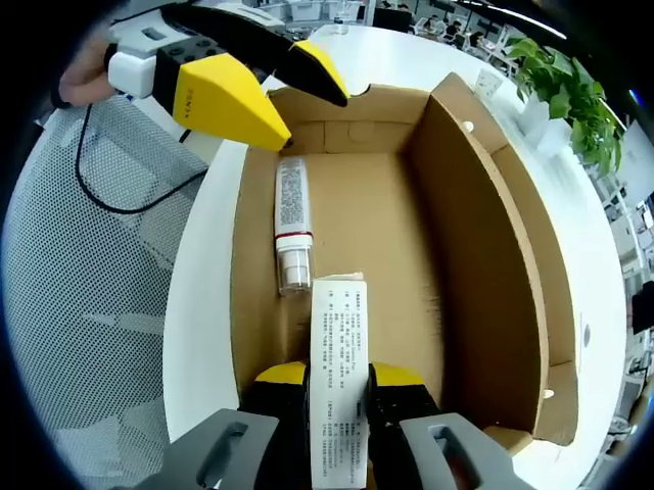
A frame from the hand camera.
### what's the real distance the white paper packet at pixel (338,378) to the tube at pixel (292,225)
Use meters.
approx. 0.110 meters

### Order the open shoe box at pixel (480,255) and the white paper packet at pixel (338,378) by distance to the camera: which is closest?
the white paper packet

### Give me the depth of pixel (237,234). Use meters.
approx. 0.094 meters

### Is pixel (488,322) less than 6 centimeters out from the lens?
no

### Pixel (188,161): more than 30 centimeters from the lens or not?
no

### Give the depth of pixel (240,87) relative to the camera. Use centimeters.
approx. 4.4 centimeters

